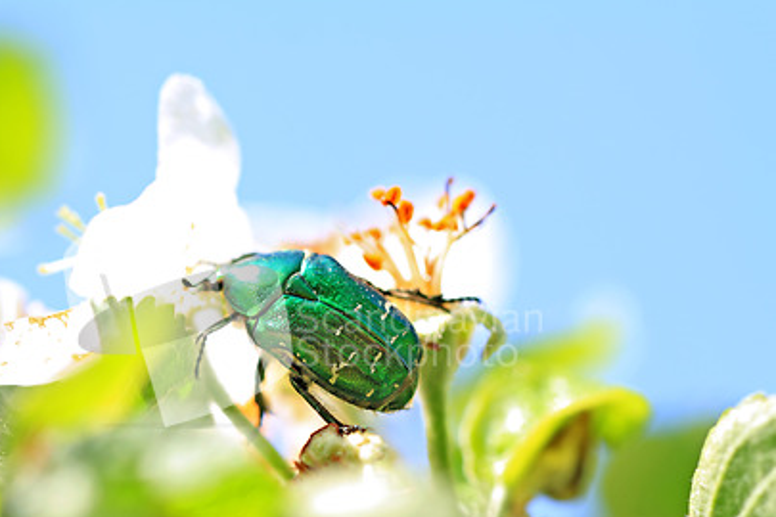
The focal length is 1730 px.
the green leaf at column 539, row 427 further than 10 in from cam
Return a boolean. False
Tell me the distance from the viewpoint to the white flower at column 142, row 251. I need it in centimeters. 12.5 cm
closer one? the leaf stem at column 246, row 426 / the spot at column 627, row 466 The leaf stem at column 246, row 426
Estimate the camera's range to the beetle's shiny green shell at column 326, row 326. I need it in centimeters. 13.2 cm
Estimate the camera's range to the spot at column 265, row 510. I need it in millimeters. 79 mm
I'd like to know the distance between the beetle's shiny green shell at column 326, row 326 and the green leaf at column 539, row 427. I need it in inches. 0.7 in
